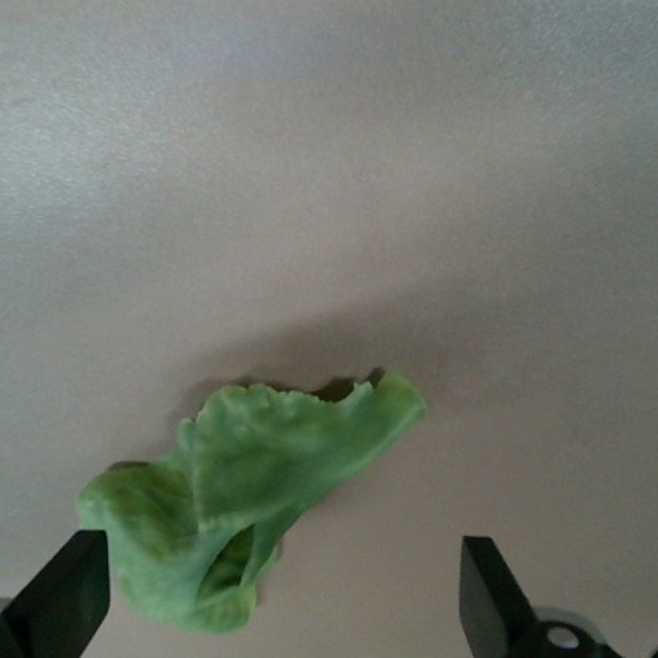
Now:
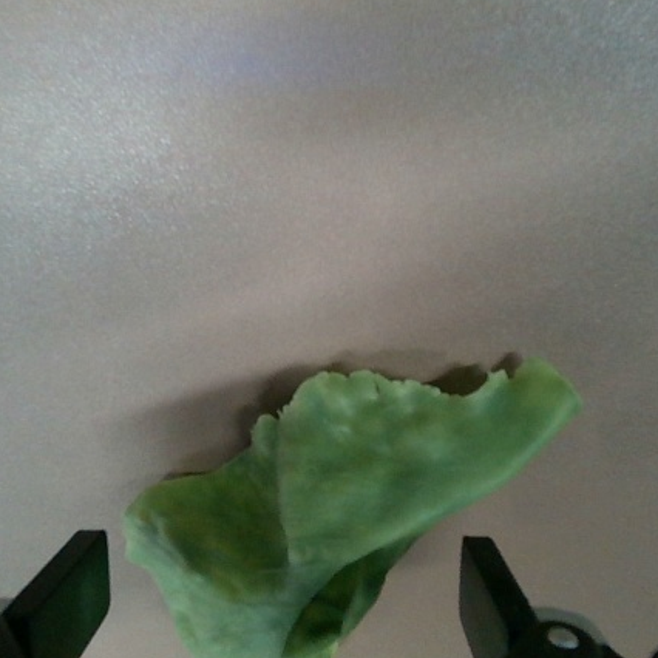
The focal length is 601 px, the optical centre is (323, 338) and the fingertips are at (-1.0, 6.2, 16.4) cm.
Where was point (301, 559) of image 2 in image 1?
[208, 528]
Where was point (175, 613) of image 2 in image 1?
[119, 577]
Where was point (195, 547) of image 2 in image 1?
[131, 522]
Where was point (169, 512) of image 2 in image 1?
[112, 495]
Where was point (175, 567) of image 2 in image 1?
[116, 539]
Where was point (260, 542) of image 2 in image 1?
[180, 517]
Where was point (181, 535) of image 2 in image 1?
[121, 513]
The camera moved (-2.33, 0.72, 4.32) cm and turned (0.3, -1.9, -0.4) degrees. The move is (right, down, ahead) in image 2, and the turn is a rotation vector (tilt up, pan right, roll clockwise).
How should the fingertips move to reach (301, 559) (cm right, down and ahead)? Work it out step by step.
Same point in image 1: (208, 528)
Lens distortion: small
Without the rotation = (208, 528) rotated by (-0.3, 1.9, 0.4) degrees = (227, 530)
Parallax in x = 227 - 301 = -74 px
Pixels from centre = 227 - 323 = -96 px
Depth = (focal length × move right - pixels from centre × move ahead) / parallax = (601 × (-2.33) - (-96) × 4.32) / (-74) = (-1400.33 - (-414.72)) / (-74) = -985.61 / (-74) = 13.3 cm
Right of the camera = (x - centre x) × depth / focal length = (301 - 323) × 13.3 / 601 = -0.5 cm
Down from the camera = (y - centre y) × depth / focal length = (559 - 338) × 13.3 / 601 = 4.9 cm
From the fingertips = (right, down, depth) - fingertips = (-0.5, 4.9, 13.3) - (-1.0, 6.2, 16.4) = (0.5, -1.3, -3.1) cm
If I closed now, would that point be between the fingertips? maybe
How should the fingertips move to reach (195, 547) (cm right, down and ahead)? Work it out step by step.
Same point in image 1: (131, 522)
Lens distortion: small
Without the rotation = (131, 522) rotated by (-0.3, 1.9, 0.4) degrees = (151, 522)
Parallax in x = 151 - 195 = -44 px
Pixels from centre = 151 - 323 = -172 px
Depth = (focal length × move right - pixels from centre × move ahead) / parallax = (601 × (-2.33) - (-172) × 4.32) / (-44) = (-1400.33 - (-743.04)) / (-44) = -657.29 / (-44) = 14.9 cm
Right of the camera = (x - centre x) × depth / focal length = (195 - 323) × 14.9 / 601 = -3.2 cm
Down from the camera = (y - centre y) × depth / focal length = (547 - 338) × 14.9 / 601 = 5.2 cm
From the fingertips = (right, down, depth) - fingertips = (-3.2, 5.2, 14.9) - (-1.0, 6.2, 16.4) = (-2.2, -1.0, -1.5) cm
If I closed now, would that point be between the fingertips? maybe
